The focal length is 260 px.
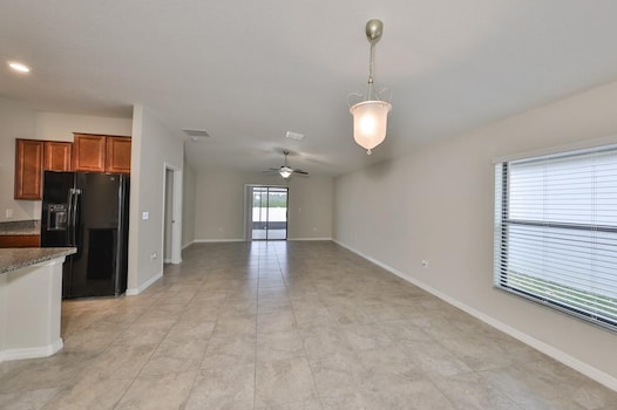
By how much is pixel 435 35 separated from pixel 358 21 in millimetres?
551

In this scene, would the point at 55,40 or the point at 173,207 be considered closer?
the point at 55,40

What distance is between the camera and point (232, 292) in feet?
13.3

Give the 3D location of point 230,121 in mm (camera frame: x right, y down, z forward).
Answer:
(-1194, -1291, 3951)

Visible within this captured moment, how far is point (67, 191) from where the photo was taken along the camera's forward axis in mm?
3510

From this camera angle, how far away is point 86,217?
140 inches

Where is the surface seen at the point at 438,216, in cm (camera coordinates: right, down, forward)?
(204, 17, 406)

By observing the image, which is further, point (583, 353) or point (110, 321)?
point (110, 321)

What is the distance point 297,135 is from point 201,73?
213 cm

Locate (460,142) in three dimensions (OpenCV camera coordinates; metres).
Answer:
(2.13, -0.88, 3.59)

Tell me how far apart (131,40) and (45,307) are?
2.38 m

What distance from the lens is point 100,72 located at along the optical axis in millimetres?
2632

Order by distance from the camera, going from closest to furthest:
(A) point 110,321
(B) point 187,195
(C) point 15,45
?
(C) point 15,45 → (A) point 110,321 → (B) point 187,195

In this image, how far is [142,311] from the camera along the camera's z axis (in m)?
3.26

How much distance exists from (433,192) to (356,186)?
350 centimetres

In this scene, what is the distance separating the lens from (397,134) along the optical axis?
3.87 metres

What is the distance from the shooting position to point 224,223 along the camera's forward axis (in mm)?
9276

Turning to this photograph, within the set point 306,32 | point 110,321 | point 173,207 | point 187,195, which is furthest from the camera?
point 187,195

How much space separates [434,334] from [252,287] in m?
2.74

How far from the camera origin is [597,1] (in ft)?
4.46

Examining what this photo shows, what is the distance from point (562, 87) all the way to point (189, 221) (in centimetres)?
861

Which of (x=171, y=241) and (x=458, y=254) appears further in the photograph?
(x=171, y=241)

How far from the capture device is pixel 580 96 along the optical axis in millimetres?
2262
